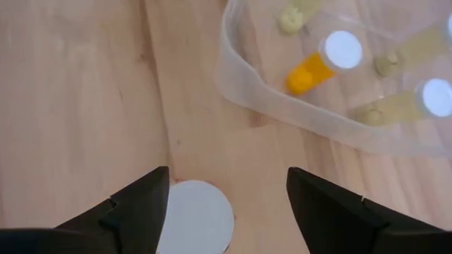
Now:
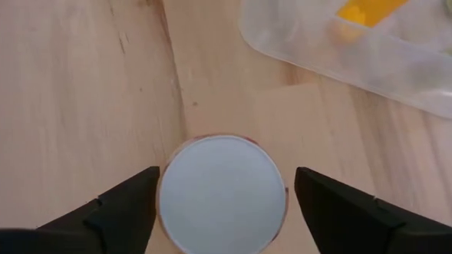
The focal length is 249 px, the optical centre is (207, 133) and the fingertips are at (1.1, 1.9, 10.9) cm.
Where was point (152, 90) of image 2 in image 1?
[145, 130]
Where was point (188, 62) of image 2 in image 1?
[174, 108]
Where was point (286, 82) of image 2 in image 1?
[251, 124]
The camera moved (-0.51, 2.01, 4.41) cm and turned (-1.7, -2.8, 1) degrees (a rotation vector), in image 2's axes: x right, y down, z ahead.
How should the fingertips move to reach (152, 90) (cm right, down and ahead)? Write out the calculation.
Match in image 1: (145, 130)
Lens distortion: small
Without the rotation = (145, 130) rotated by (1.7, 2.8, -1) degrees = (158, 124)
Parallax in y = 124 − 90 = 34 px
Pixels from centre = 124 − 133 = -9 px
Depth = (focal length × move down − pixels from centre × move ahead) / parallax = (249 × 2.01 − (-9) × 4.41) / 34 = (500.49 − (-39.69)) / 34 = 540.18 / 34 = 15.9 cm
Right of the camera = (x − centre x) × depth / focal length = (152 − 207) × 15.9 / 249 = -3.5 cm
Down from the camera = (y − centre y) × depth / focal length = (90 − 133) × 15.9 / 249 = -2.7 cm
From the fingertips = (right, down, depth) − fingertips = (-3.5, -2.7, 15.9) − (1.1, 1.9, 10.9) = (-4.6, -4.6, 5.0) cm
Between the fingers? no
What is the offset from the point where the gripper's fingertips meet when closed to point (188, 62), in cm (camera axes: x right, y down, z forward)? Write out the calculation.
Match in image 1: (174, 108)
Lens distortion: small
Without the rotation = (174, 108) rotated by (1.7, 2.8, -1) degrees = (186, 101)
Parallax in y = 101 − 62 = 39 px
Pixels from centre = 101 − 133 = -32 px
Depth = (focal length × move down − pixels from centre × move ahead) / parallax = (249 × 2.01 − (-32) × 4.41) / 39 = (500.49 − (-141.12)) / 39 = 641.61 / 39 = 16.5 cm
Right of the camera = (x − centre x) × depth / focal length = (188 − 207) × 16.5 / 249 = -1.3 cm
Down from the camera = (y − centre y) × depth / focal length = (62 − 133) × 16.5 / 249 = -4.7 cm
From the fingertips = (right, down, depth) − fingertips = (-1.3, -4.7, 16.5) − (1.1, 1.9, 10.9) = (-2.4, -6.6, 5.6) cm
Between the fingers? no
